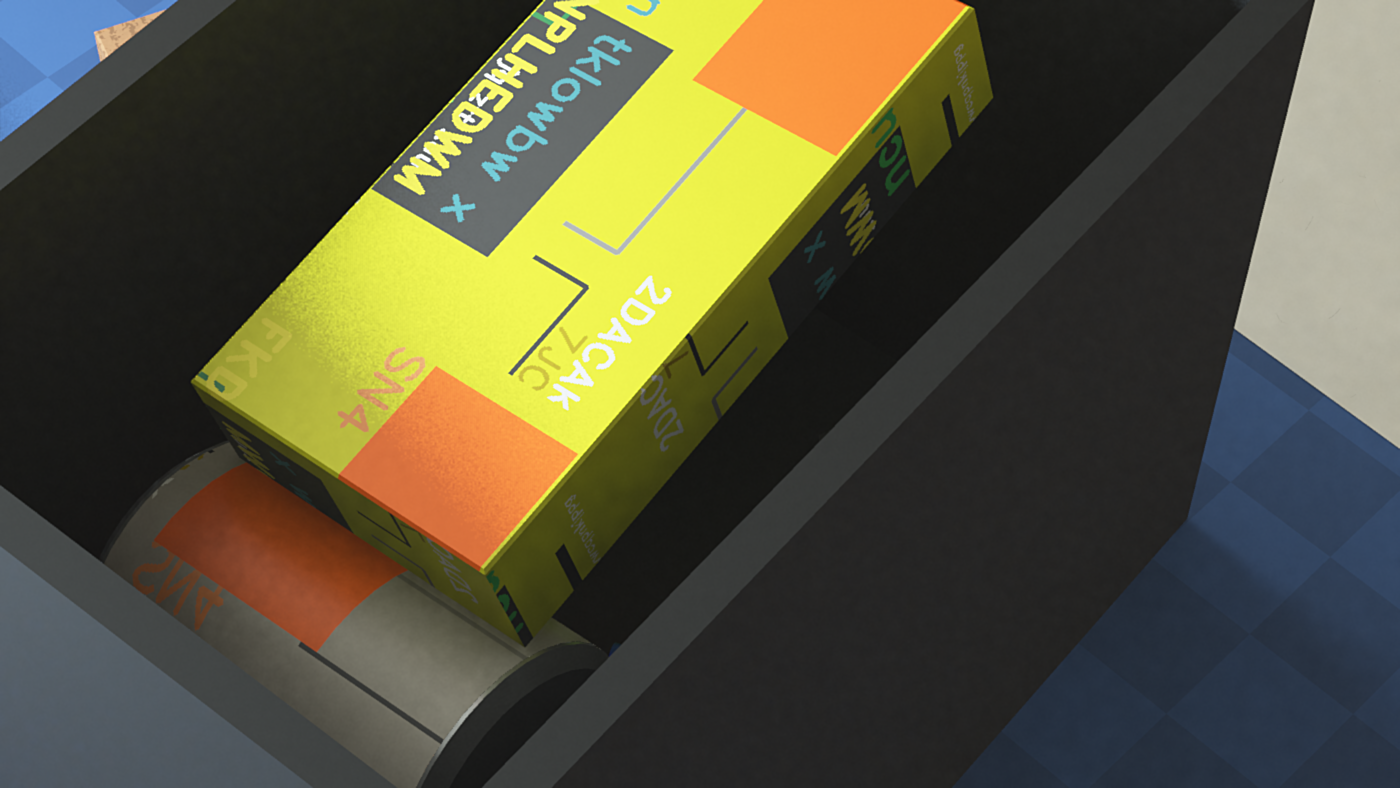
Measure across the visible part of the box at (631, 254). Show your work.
True span: about 9.6 cm
Edges: (450, 101), (763, 366)
Span in pixels = sqrt((763 - 450)^2 + (366 - 101)^2) = 410 px
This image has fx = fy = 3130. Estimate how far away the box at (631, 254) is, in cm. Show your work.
Distance = focal length * true span / span in pixels = 3130 * 9.6 / 410 = 73.3 cm
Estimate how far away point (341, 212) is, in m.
0.81
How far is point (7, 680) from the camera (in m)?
0.69
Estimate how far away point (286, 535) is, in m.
0.70
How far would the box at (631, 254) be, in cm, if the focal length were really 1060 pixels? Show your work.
Distance = focal length * true span / span in pixels = 1060 * 9.6 / 410 = 24.8 cm
